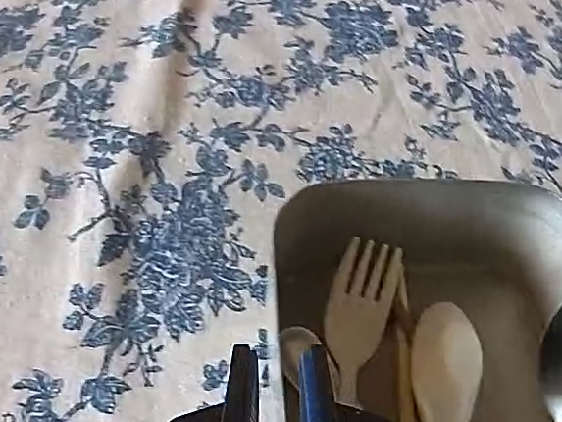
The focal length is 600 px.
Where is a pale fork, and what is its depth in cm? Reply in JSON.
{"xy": [366, 284], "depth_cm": 23.0}
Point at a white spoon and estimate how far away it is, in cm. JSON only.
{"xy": [447, 354], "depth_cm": 21.2}
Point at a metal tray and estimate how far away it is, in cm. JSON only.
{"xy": [496, 248], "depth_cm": 24.1}
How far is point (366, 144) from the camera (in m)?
0.302
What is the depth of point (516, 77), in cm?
35.3
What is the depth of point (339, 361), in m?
0.217
